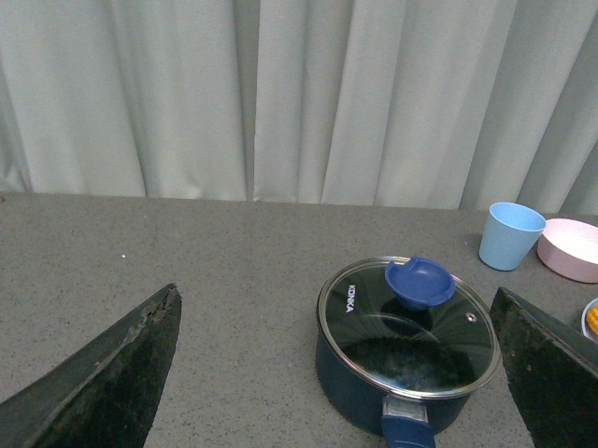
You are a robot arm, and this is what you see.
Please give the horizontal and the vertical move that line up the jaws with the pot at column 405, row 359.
0.082 meters right and 0.187 meters down, then it's aligned.
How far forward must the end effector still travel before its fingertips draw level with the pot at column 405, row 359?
Roughly 0.139 meters ahead of the tips.
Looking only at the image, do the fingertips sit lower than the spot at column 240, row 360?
No.
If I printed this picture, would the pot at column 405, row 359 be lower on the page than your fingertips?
Yes.
